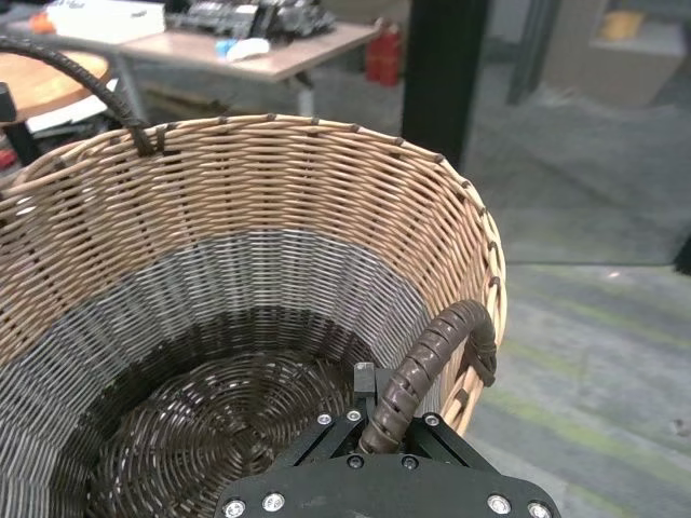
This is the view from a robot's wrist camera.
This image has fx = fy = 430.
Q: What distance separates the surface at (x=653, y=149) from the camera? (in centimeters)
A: Maybe 134 centimeters.
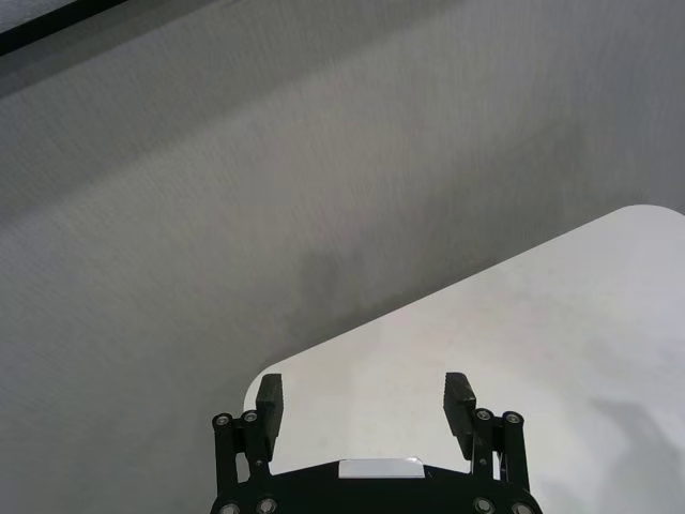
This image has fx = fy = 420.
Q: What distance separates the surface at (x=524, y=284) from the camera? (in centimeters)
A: Maybe 51 centimeters.
